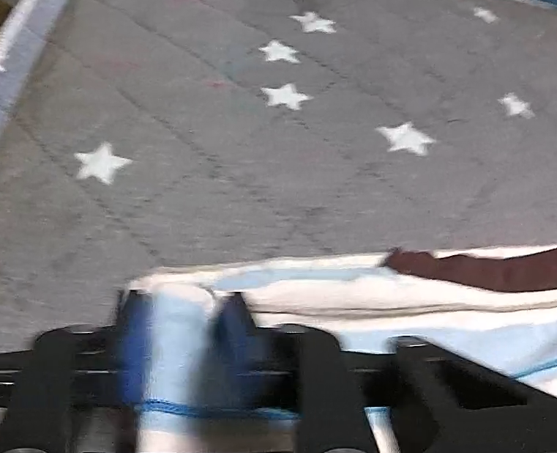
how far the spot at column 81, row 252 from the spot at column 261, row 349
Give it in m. about 0.124 m
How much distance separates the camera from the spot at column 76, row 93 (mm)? about 269 mm
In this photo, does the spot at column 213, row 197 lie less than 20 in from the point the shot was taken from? yes
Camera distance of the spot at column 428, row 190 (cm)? about 25.9 cm
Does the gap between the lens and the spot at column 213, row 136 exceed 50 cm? no
